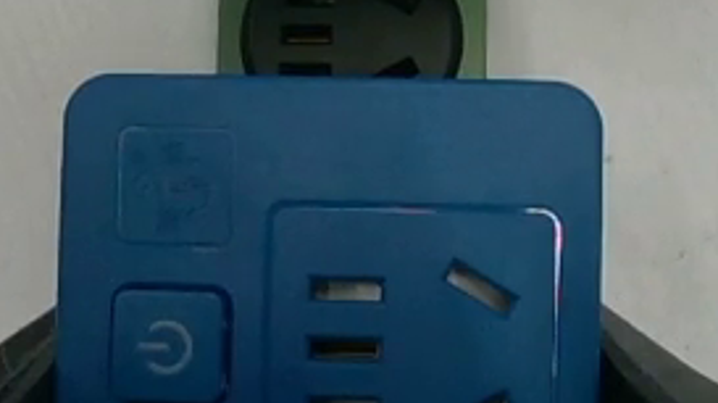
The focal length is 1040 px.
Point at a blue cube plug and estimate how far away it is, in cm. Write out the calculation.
Position in the image: (330, 285)
Edges: (60, 347), (599, 358)
Span in the image = √((599 - 60)² + (358 - 347)²) = 539 px
Physical span ≈ 5.8 cm
Distance from the camera = focal length · physical span / span in the image = 1040 · 5.8 / 539 = 11.2 cm
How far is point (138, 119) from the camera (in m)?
0.11
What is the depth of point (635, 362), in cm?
11.4
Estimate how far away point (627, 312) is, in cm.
19.9
